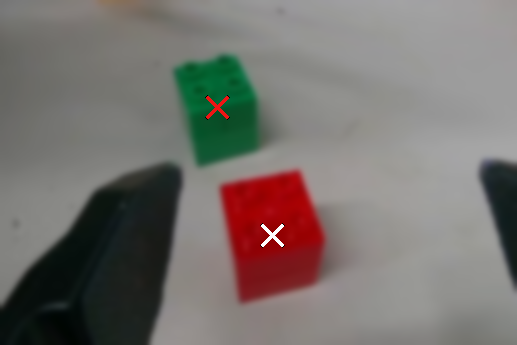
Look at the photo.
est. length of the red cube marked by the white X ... 0.045 meters
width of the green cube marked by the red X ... 0.032 meters
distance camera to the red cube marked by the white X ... 0.145 meters
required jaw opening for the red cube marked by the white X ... 0.031 meters
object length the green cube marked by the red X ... 0.046 meters
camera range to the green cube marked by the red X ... 0.183 meters
